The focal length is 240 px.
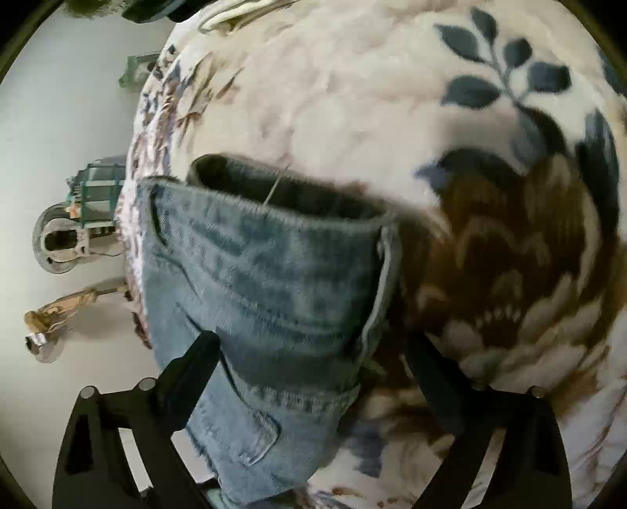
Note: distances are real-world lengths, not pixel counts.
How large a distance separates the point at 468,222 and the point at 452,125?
0.129 feet

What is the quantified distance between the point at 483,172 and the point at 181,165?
23.8 centimetres

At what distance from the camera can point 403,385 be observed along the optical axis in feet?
0.331

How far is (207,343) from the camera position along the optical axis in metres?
0.097

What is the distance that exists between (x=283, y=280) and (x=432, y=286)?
5.9 centimetres

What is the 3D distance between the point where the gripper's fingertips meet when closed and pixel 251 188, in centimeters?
8.9

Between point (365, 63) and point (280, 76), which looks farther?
point (280, 76)

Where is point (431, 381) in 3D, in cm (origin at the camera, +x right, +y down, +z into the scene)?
(4.4, 4.3, 7.4)

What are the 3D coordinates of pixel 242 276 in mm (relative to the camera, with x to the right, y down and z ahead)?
(-26, 4, 87)

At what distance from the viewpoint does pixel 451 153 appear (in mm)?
74

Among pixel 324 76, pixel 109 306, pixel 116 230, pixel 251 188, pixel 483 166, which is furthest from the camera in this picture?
pixel 109 306

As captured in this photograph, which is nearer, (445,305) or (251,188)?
(445,305)

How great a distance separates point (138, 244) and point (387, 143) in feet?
1.379

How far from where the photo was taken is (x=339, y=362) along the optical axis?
86 millimetres

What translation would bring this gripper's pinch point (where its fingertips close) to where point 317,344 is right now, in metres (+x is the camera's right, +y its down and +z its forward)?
(0.001, -0.009, -0.047)

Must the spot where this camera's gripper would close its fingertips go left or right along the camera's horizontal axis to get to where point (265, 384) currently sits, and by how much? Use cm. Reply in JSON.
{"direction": "left", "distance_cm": 2.2}

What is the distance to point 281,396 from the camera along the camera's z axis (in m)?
0.093

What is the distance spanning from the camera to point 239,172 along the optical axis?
136 mm

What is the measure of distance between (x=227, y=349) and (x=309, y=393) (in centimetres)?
4.4

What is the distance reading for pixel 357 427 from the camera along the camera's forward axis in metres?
0.119

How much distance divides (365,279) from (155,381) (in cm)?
8.1

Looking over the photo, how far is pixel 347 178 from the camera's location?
0.334 feet

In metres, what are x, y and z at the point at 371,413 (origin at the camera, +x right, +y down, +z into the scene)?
(0.033, 0.082, 0.113)

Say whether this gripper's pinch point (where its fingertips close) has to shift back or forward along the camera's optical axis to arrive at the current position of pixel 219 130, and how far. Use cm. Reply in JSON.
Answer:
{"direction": "forward", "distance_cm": 2.3}

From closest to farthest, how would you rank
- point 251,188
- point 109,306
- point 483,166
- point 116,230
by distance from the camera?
point 483,166 → point 251,188 → point 116,230 → point 109,306

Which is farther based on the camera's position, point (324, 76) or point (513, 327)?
point (324, 76)

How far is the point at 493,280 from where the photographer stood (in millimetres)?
73
